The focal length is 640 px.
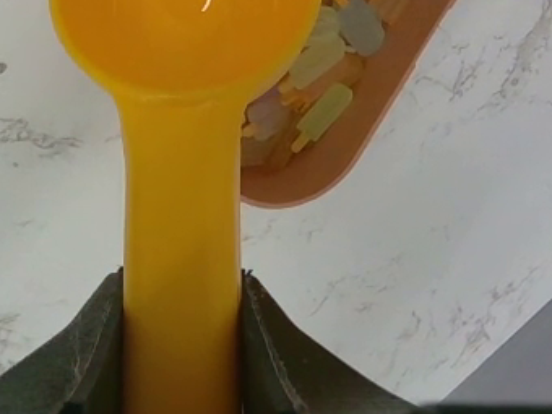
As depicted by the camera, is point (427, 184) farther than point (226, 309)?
Yes

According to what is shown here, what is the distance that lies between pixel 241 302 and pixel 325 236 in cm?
22.2

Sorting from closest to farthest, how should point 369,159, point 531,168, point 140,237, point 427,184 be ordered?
point 140,237, point 369,159, point 427,184, point 531,168

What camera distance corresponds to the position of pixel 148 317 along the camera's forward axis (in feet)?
0.381

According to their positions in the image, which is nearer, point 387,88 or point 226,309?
point 226,309

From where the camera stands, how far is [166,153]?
0.121 m

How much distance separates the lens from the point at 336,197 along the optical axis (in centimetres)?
33.4

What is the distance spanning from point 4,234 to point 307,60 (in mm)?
154

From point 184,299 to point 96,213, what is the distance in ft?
0.588

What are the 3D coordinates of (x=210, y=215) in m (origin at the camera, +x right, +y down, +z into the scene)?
(-0.013, 0.002, 0.121)

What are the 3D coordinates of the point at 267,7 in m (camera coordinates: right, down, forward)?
(-0.002, -0.040, 0.128)

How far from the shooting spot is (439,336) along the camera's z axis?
40.9 cm

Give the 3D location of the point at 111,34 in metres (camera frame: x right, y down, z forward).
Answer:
(-0.033, -0.035, 0.124)

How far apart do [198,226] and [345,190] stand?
0.221 metres

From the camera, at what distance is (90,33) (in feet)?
0.411

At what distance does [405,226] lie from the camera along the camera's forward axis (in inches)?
14.19

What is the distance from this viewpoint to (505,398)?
47.3 centimetres

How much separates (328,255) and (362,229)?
0.076 feet

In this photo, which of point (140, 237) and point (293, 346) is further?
point (140, 237)

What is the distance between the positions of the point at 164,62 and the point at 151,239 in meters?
0.035

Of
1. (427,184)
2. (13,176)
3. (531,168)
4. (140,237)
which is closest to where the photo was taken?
(140,237)

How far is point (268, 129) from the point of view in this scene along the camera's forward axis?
0.925 feet

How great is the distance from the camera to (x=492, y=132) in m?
0.359
